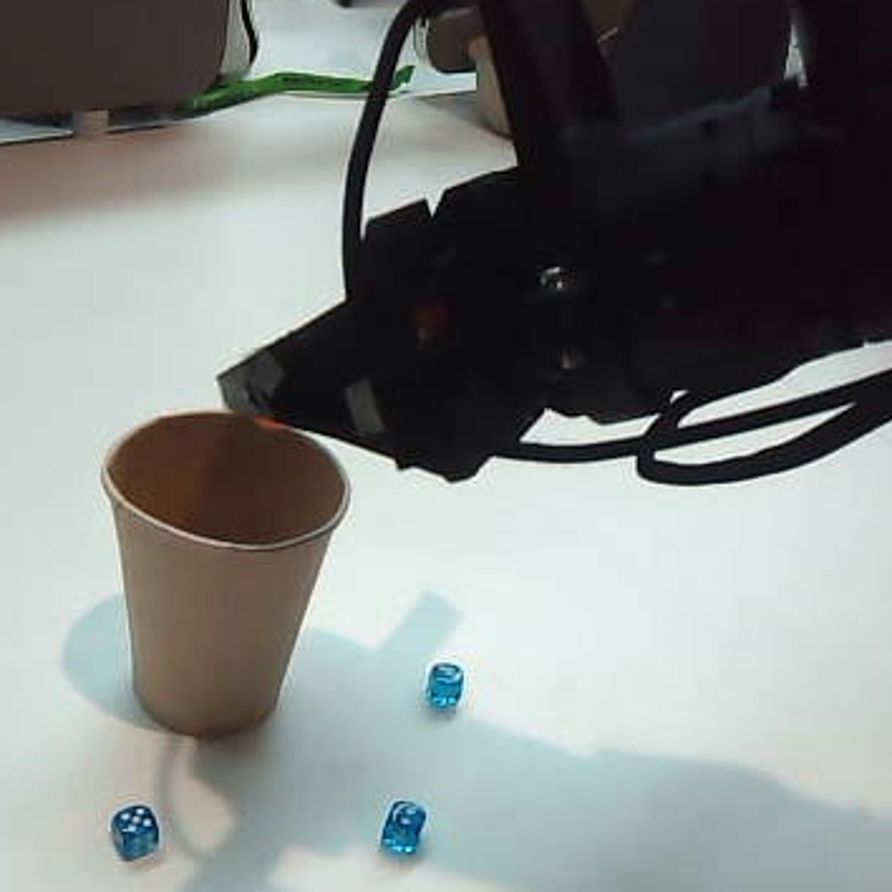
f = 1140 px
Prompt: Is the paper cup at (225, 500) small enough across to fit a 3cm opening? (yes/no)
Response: No

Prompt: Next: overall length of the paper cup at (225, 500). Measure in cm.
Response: Around 10.7cm

